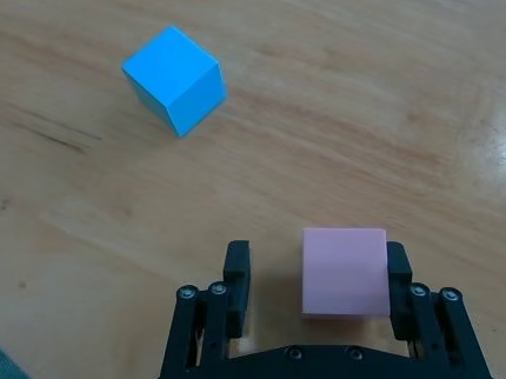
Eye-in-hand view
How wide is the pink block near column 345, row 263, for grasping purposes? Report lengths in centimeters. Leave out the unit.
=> 2.8
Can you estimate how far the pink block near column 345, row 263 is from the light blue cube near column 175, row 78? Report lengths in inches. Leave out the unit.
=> 4.0
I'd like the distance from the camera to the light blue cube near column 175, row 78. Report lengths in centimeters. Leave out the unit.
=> 19.4
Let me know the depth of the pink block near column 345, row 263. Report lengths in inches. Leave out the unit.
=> 6.3
